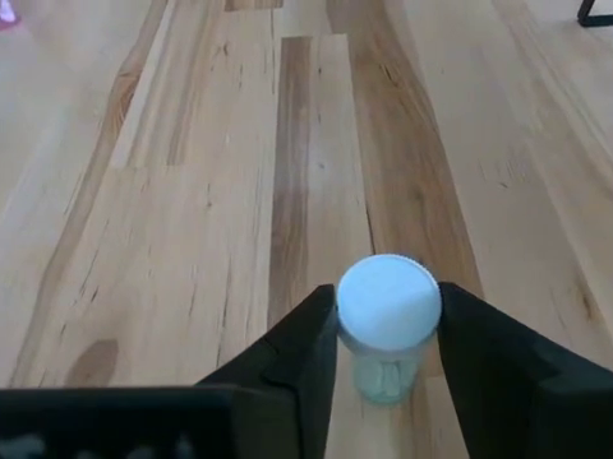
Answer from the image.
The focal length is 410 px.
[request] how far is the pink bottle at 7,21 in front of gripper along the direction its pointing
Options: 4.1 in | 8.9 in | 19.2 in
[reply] 8.9 in
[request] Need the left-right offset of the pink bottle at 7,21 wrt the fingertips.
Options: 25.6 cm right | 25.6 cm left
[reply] 25.6 cm left
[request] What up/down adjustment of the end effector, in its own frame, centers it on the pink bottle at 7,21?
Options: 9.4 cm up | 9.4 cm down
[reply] 9.4 cm up
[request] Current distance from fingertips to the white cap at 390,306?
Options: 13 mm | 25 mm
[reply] 13 mm
